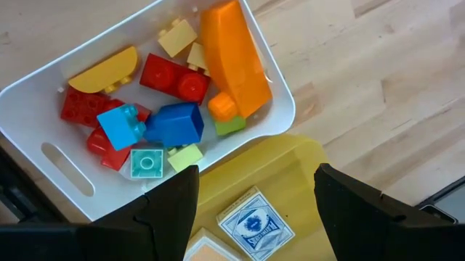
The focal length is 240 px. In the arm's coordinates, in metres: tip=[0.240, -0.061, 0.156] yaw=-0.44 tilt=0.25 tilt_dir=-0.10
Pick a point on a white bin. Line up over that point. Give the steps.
White bin: pixel (34, 129)
Spot straight below the gripper: (216, 121)
Offset right in the image ~ -0.145 m
Offset up in the image ~ 0.003 m
Image right, in the arm's axes = (cos(yaw), sin(yaw)) = (cos(-0.44), sin(-0.44)) = (0.905, -0.426)
Image up, in the arm's axes = (-sin(yaw), cos(yaw)) = (0.426, 0.905)
Move = offset right * image right + offset up * image up = -0.145 * (0.905, -0.426) + 0.003 * (0.426, 0.905) = (-0.130, 0.064) m
Goal = tip + move = (0.240, -0.061) + (-0.130, 0.064) = (0.110, 0.003) m
Distance to move = sqrt((-0.130)**2 + 0.064**2) = 0.145 m
Lined up before the move (within 0.02 m)? 0.145 >= 0.02, so no
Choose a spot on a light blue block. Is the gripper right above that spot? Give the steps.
Light blue block: pixel (146, 158)
Spot straight below the gripper: (216, 121)
Offset right in the image ~ -0.069 m
Offset up in the image ~ -0.041 m
Image right, in the arm's axes = (cos(yaw), sin(yaw)) = (cos(-0.44), sin(-0.44)) = (0.905, -0.426)
Image up, in the arm's axes = (-sin(yaw), cos(yaw)) = (0.426, 0.905)
Move = offset right * image right + offset up * image up = -0.069 * (0.905, -0.426) + (-0.041) * (0.426, 0.905) = (-0.080, -0.008) m
Goal = tip + move = (0.240, -0.061) + (-0.080, -0.008) = (0.160, -0.069) m
Distance to move = sqrt((-0.080)**2 + (-0.008)**2) = 0.080 m
Lined up (within 0.02 m)? 0.080 >= 0.02, so no
